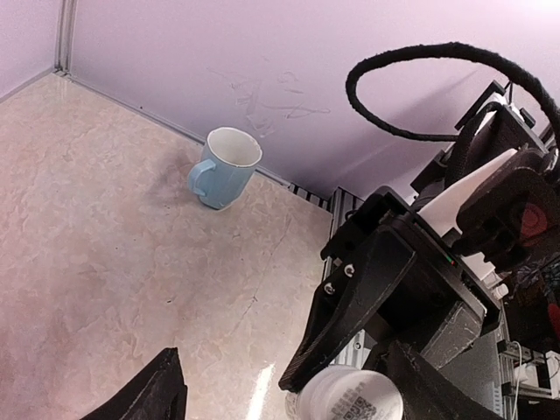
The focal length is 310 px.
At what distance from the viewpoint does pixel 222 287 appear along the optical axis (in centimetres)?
41.1

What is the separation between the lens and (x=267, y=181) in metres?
0.585

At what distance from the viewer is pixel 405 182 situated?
0.622 meters

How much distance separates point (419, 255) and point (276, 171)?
1.848 feet

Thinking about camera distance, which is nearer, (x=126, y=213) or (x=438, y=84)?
(x=126, y=213)

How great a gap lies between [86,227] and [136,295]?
0.401 ft

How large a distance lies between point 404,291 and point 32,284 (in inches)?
15.69

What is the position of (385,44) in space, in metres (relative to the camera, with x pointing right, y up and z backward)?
(0.175, 0.278, -0.447)

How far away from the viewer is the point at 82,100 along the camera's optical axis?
0.508m

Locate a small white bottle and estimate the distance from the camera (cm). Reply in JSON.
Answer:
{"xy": [350, 402], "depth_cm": 7.6}

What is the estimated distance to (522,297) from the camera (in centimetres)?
236.0

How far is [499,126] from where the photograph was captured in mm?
151

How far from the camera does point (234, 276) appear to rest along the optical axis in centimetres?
43.1

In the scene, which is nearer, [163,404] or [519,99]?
[163,404]

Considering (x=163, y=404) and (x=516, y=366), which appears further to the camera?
(x=516, y=366)

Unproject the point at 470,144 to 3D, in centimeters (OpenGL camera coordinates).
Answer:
(11.6, 4.0, -16.2)

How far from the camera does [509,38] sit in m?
0.369

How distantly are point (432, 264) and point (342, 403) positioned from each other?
0.078 meters
